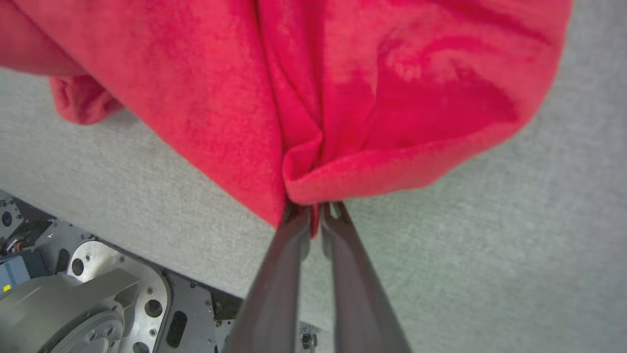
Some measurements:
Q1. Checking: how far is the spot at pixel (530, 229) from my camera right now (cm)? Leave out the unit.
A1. 11

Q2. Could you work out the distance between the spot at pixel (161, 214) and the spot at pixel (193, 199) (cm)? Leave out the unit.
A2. 2

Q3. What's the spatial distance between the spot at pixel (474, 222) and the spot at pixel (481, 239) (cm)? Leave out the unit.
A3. 1

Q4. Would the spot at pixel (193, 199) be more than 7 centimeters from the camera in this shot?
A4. yes

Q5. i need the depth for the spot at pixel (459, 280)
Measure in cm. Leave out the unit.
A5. 12

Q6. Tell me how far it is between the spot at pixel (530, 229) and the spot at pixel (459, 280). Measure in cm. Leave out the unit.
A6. 4

